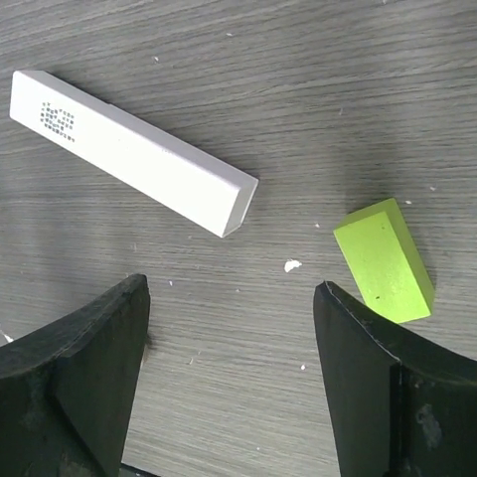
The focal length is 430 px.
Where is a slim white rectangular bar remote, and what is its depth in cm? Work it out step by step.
Pixel: (197, 184)
Edges: (113, 175), (142, 120)
Span in pixels = √((142 - 113)² + (175 - 120)²) = 62 px
True span ≈ 3.3 cm
Depth = focal length × true span / span in pixels = 430 × 3.3 / 62 = 22.9 cm
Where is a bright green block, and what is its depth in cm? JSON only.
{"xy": [375, 242], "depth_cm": 18.3}
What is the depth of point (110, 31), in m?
0.234
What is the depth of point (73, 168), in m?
0.278
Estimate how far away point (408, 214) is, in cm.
19.7
